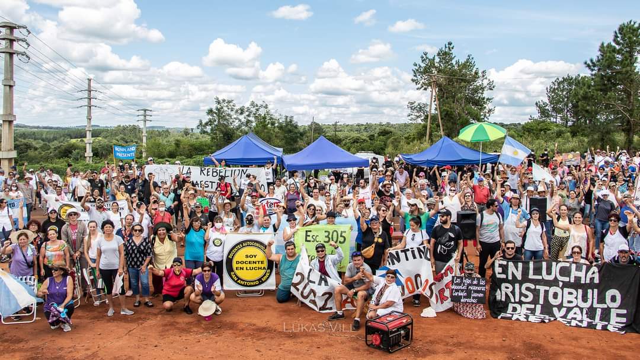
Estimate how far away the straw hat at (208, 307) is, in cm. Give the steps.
Opposite edges: (198, 308), (216, 308)
True size ~ 31.2 cm
Apparent size = 216 - 198 = 18 px
Focal length ~ 510 px
Distance from the camera = focal length * true size / apparent size = 510 * 31.2 / 18 = 884.0 cm
